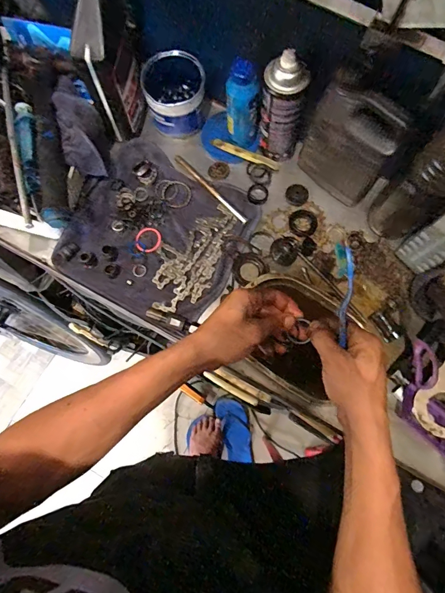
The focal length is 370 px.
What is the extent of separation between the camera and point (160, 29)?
587mm

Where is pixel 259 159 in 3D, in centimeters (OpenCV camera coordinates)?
(6.5, -23.8, 65.3)

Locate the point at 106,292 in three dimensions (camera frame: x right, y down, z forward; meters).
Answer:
(-0.181, -0.006, 0.582)

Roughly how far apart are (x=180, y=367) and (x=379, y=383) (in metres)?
0.209

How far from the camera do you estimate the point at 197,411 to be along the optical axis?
4.335ft

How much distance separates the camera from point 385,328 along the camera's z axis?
58.2 cm

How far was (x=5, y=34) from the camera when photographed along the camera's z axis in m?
0.613

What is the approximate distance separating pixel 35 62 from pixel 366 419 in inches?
28.07

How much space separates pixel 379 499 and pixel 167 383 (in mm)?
233

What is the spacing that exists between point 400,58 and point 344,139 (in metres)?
0.116

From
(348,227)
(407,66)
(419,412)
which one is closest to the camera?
(407,66)

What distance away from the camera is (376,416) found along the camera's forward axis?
1.236 ft

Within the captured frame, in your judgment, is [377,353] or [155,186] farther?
[155,186]

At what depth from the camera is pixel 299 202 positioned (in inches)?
25.06

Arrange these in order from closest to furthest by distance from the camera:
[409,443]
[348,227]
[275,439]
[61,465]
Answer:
[61,465] → [409,443] → [348,227] → [275,439]

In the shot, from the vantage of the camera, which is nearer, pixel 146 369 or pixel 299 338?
pixel 146 369

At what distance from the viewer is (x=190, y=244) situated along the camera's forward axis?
61.1 centimetres

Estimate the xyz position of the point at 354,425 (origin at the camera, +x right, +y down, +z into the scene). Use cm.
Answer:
(13.4, 13.2, 38.2)

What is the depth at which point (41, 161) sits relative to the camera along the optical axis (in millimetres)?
553

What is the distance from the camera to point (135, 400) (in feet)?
1.274

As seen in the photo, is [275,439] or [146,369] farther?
[275,439]

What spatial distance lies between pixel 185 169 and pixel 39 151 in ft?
0.754

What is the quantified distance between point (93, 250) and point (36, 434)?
1.062 feet
